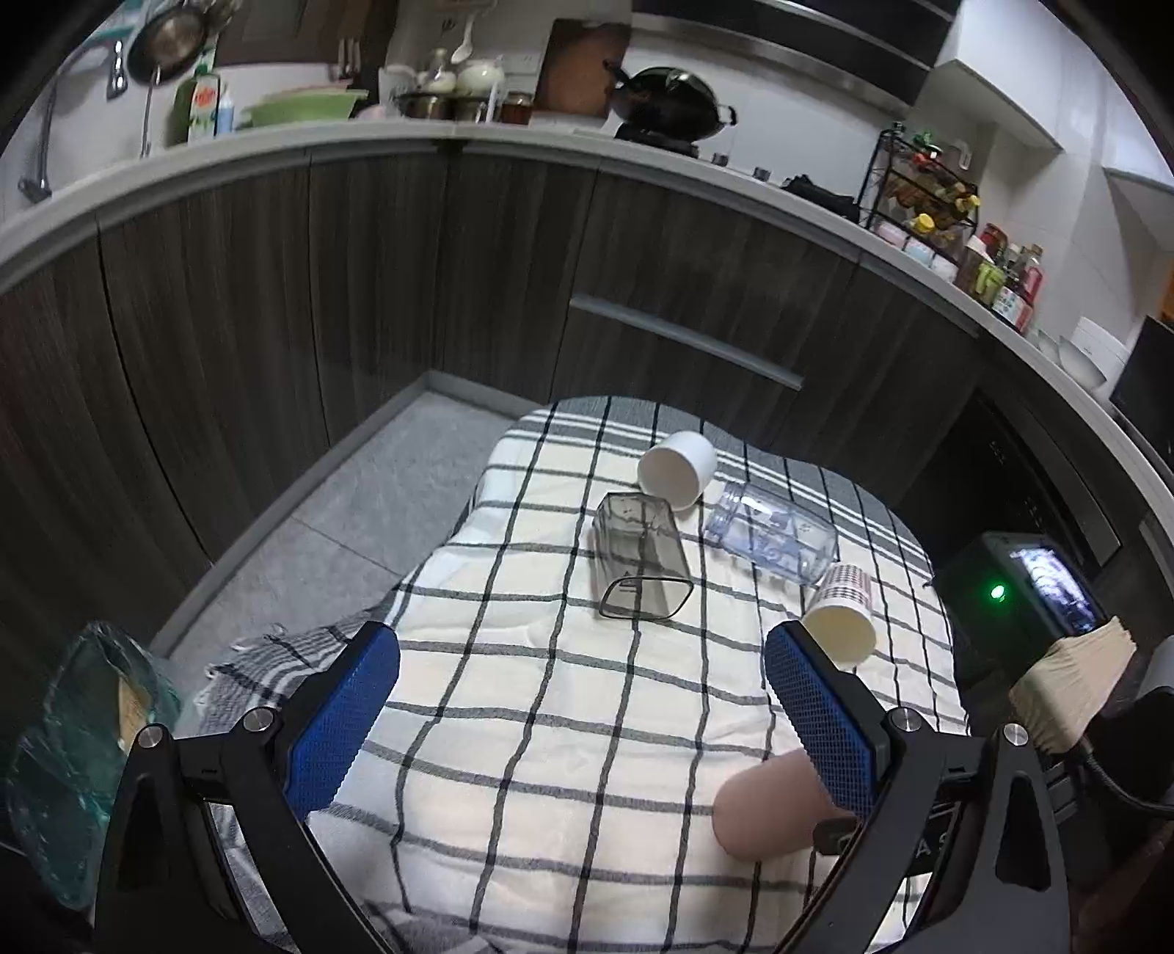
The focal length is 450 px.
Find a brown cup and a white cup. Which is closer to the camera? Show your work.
Brown cup: at (764, 812), depth ≈ 19.7 cm
White cup: at (677, 468), depth ≈ 42.3 cm
Comparison: 19.7 < 42.3
Closer: brown cup
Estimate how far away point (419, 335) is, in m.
1.129
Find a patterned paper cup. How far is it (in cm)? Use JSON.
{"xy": [842, 617], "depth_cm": 32.2}
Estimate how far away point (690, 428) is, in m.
0.574
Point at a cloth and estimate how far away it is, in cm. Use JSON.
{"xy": [514, 698], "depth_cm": 28.4}
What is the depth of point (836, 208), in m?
0.813
